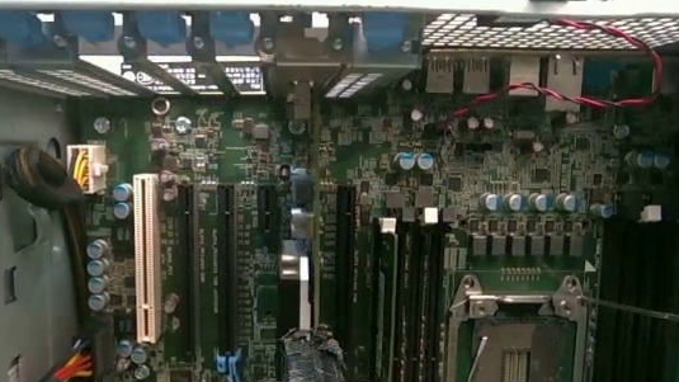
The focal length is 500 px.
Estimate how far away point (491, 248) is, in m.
0.262
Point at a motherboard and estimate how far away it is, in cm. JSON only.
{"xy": [423, 229], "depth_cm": 25.9}
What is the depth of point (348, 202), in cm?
25.8
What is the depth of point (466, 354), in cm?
27.0
